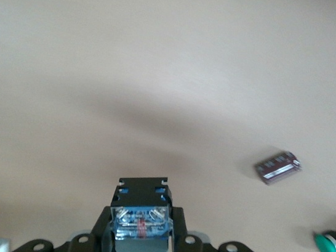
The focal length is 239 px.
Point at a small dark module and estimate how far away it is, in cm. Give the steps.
Location: (278, 166)
Opposite edges: (258, 176), (296, 157)
Span in the image = √((296 − 258)² + (176 − 157)²) = 42 px
Physical span ≈ 5.6 cm
Distance = focal length × physical span ÷ span in the image = 239 × 5.6 ÷ 42 = 31.9 cm
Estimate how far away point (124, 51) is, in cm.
34.1
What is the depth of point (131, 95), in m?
0.350
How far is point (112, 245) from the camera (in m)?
0.149
